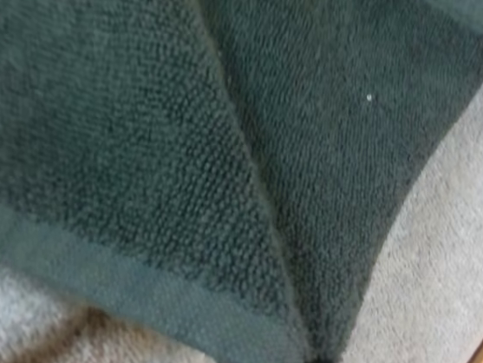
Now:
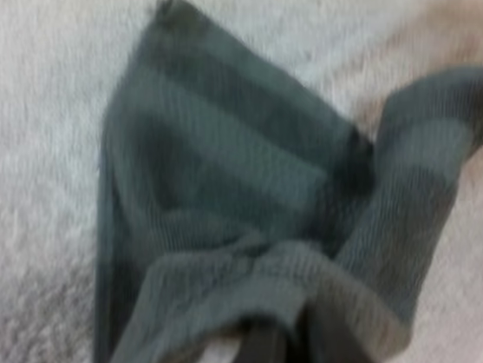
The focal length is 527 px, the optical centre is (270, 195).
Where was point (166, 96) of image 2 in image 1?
out of view
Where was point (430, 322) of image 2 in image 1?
[467, 164]
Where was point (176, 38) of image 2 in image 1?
out of view
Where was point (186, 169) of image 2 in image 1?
out of view
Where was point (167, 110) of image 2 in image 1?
out of view
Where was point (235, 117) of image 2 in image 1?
out of view
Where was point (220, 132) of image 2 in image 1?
out of view
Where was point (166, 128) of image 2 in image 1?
out of view
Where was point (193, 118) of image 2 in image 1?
out of view
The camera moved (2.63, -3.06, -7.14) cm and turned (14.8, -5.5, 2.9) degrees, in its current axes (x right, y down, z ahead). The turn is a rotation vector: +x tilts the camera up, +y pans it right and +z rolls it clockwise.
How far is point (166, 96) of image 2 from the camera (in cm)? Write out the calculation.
In image 1: out of view, so can't triangulate
Depth by eye ≈ 18.5 cm
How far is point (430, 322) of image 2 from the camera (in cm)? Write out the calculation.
In image 1: (467, 164)
Lens distortion: small
With the camera's turn undone = (467, 164) rotated by (-14.8, 5.5, -2.9) degrees = (533, 291)
Disparity in x = 533 − 430 = 103 px
Pixels from centre = 533 − 270 = 263 px
Depth = (focal length × move right − pixels from centre × move ahead) / disparity = (527 × 2.63 − 263 × (-7.14)) / 103 = (1386.01 − (-1877.82)) / 103 = 3263.83 / 103 = 31.7 cm
